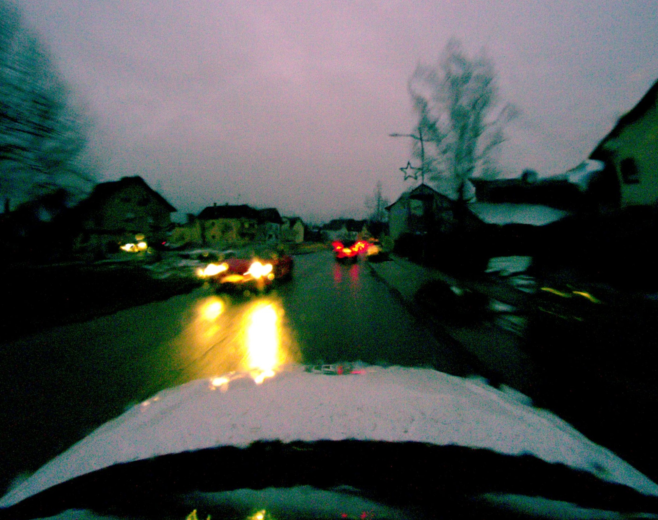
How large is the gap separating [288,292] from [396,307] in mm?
3402

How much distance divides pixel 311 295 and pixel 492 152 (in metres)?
5.69

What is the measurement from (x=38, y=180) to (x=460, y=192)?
11.2 metres

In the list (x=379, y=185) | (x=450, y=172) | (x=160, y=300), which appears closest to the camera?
(x=450, y=172)

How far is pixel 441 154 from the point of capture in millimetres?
7196

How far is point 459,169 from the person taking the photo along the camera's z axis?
7164mm

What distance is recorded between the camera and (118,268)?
49.1 feet

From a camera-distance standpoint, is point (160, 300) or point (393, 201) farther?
point (393, 201)

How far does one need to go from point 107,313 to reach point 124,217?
49.1 meters

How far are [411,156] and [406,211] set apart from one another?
48.0m

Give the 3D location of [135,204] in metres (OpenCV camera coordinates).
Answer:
(-29.86, -8.44, 50.07)

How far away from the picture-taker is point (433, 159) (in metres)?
6.80

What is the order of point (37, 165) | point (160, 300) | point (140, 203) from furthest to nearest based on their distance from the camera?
point (140, 203)
point (37, 165)
point (160, 300)

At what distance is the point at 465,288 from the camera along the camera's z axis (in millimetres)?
7810

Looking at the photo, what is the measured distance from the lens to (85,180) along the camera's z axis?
10.4 m

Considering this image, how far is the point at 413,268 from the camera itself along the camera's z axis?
1704 cm

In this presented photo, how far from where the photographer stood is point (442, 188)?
7.91 m

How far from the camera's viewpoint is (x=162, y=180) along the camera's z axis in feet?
54.3

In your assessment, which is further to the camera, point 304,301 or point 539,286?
point 304,301

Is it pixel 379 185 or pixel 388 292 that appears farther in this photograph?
pixel 379 185

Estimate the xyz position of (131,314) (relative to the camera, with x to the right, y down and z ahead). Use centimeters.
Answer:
(-427, 115, 717)

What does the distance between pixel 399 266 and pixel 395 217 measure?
3714 centimetres

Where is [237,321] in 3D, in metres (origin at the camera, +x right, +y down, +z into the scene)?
(-1.78, 1.17, 6.47)
